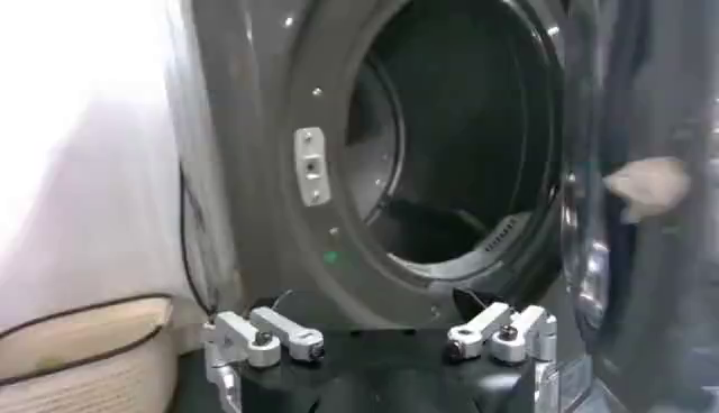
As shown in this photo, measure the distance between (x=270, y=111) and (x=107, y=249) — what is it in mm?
1002

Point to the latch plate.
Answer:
[311,167]

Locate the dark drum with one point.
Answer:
(449, 146)

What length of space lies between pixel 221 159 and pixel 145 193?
2.928 ft

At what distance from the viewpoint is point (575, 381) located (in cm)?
73.5

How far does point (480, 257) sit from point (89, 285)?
1.119 meters

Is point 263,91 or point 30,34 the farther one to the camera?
point 30,34

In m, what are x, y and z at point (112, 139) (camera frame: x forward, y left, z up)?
(1.065, 0.716, 0.207)

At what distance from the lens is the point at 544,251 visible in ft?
1.948

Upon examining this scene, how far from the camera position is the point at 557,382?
27.31 inches

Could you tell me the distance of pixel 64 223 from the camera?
1036mm

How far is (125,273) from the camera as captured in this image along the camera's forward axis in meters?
1.130

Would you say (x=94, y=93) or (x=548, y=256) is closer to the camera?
(x=548, y=256)

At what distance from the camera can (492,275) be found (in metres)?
0.568

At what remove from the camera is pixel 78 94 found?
3.304 ft

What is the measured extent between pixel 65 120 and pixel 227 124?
92.1 cm

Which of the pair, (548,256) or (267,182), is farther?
(548,256)

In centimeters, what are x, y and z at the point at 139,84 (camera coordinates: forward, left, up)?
(107.3, 64.3, 36.9)

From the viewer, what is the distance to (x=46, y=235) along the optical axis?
1018 millimetres
